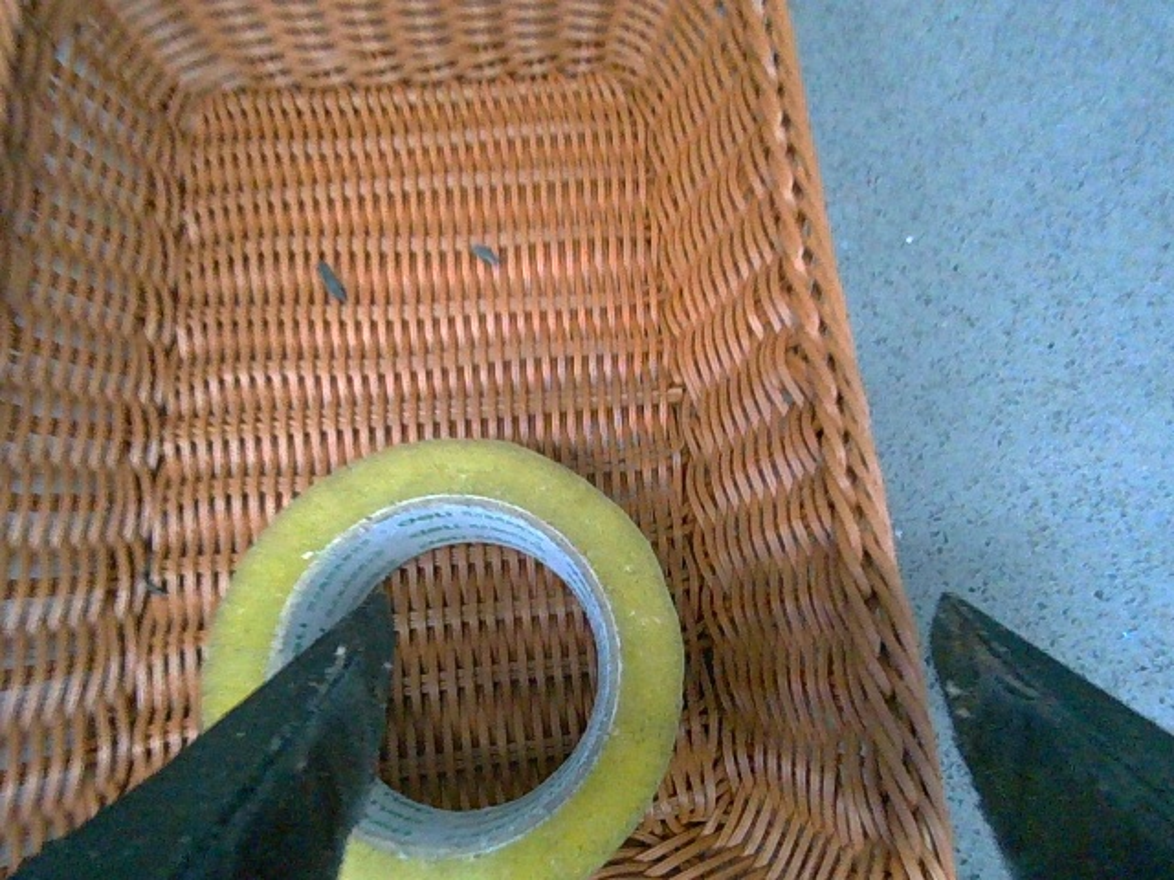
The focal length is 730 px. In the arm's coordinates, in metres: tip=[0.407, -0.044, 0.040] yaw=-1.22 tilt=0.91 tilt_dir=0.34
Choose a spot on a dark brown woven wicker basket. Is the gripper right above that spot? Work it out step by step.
Dark brown woven wicker basket: pixel (609, 151)
Going straight down, the gripper lands at: (614, 662)
Error right in the picture ≈ -0.001 m
Error up in the picture ≈ 0.181 m
Picture right, in the arm's axes = (cos(yaw), sin(yaw)) = (cos(-1.22), sin(-1.22)) = (0.344, -0.939)
Picture up, in the arm's axes = (-sin(yaw), cos(yaw)) = (0.939, 0.344)
Move = error right × picture right + error up × picture up = -0.001 × (0.344, -0.939) + 0.181 × (0.939, 0.344) = (0.170, 0.063) m
Goal = tip + move = (0.407, -0.044) + (0.170, 0.063) = (0.577, 0.019) m
Distance to move = √(0.170² + 0.063²) = 0.181 m
Lined up (within 0.02 m)? 0.181 ≥ 0.02, so no
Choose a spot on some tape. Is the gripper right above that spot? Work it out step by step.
Tape: pixel (413, 499)
Going straight down, the gripper lands at: (614, 662)
Error right in the picture ≈ -0.048 m
Error up in the picture ≈ 0.036 m
Picture right, in the arm's axes = (cos(yaw), sin(yaw)) = (cos(-1.22), sin(-1.22)) = (0.344, -0.939)
Picture up, in the arm's axes = (-sin(yaw), cos(yaw)) = (0.939, 0.344)
Move = error right × picture right + error up × picture up = -0.048 × (0.344, -0.939) + 0.036 × (0.939, 0.344) = (0.017, 0.057) m
Goal = tip + move = (0.407, -0.044) + (0.017, 0.057) = (0.424, 0.013) m
Distance to move = √(0.017² + 0.057²) = 0.059 m
Lined up (within 0.02 m)? 0.059 ≥ 0.02, so no
